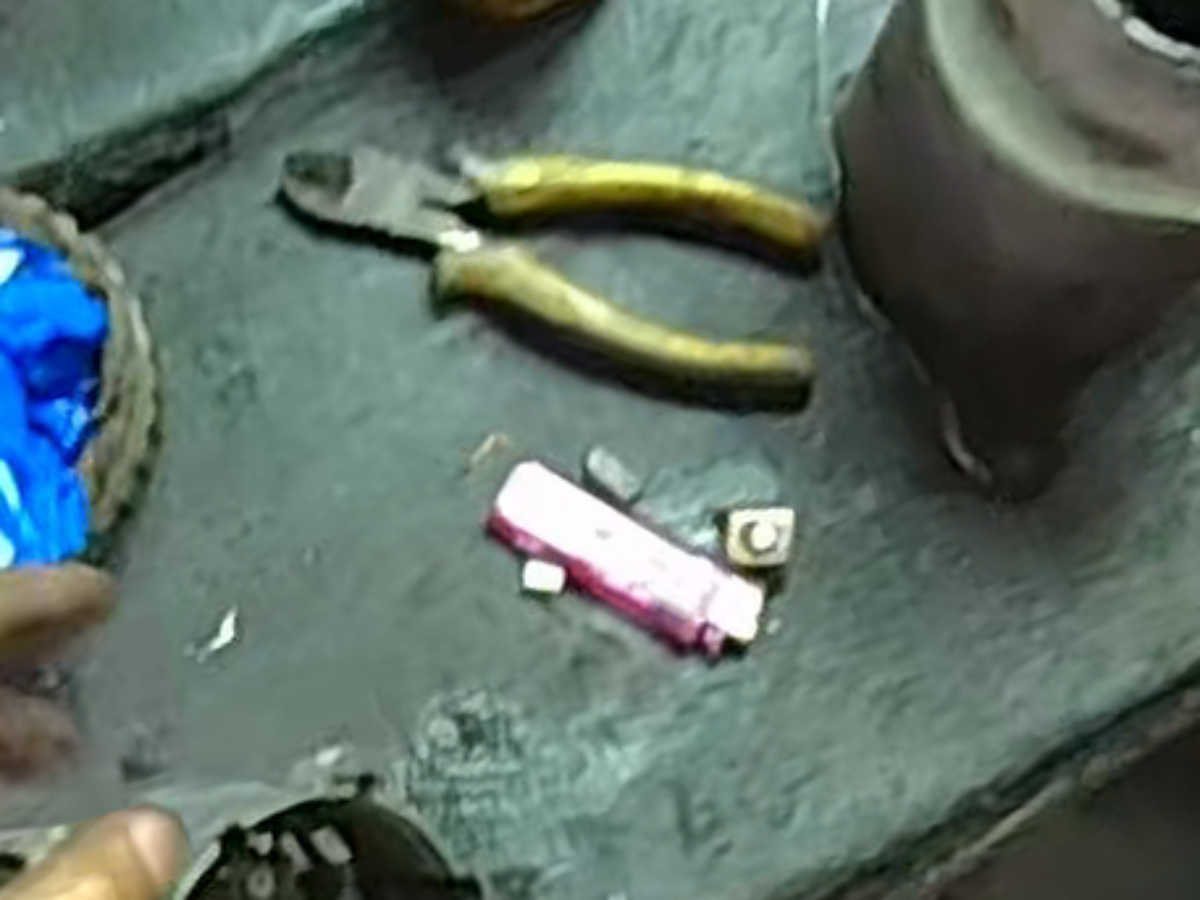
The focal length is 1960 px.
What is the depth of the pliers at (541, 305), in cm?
56.7
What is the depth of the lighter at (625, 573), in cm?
54.4
